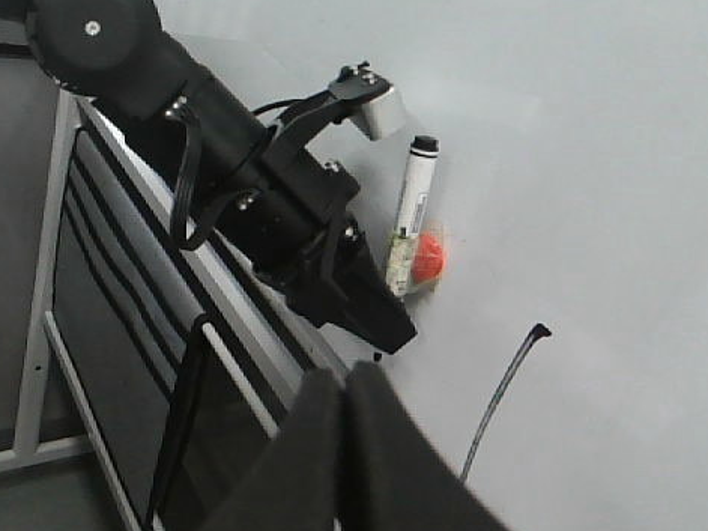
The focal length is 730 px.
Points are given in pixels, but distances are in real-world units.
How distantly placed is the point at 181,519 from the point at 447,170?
0.521 m

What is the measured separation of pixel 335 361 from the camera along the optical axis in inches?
19.53

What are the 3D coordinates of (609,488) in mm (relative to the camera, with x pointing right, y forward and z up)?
(114, 338, -99)

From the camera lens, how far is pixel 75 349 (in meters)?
0.945

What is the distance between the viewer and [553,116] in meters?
0.341

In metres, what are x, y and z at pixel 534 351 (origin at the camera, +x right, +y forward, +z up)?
(0.088, 0.364, -0.042)

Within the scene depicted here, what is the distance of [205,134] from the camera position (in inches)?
13.31

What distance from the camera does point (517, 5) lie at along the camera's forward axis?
35.3 cm

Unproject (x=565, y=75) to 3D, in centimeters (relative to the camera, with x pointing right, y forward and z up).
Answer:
(9.7, 33.4, 8.7)

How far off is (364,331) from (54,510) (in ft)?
3.374

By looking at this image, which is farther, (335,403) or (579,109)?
(579,109)

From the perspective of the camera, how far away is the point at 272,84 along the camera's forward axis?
1.762 ft

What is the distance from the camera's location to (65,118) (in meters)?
0.919

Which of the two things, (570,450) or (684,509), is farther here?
(570,450)

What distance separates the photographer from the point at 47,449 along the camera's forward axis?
1.227 meters

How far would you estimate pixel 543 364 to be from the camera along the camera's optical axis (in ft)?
1.180

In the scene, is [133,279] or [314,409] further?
[133,279]

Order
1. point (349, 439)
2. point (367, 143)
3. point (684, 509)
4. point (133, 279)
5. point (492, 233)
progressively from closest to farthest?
point (349, 439), point (684, 509), point (492, 233), point (367, 143), point (133, 279)

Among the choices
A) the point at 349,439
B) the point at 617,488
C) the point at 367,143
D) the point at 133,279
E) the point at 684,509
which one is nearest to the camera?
the point at 349,439

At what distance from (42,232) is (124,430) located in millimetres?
342

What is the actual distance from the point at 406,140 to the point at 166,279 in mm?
361

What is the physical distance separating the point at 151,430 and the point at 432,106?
0.501 meters

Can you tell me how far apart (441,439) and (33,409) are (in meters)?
0.934
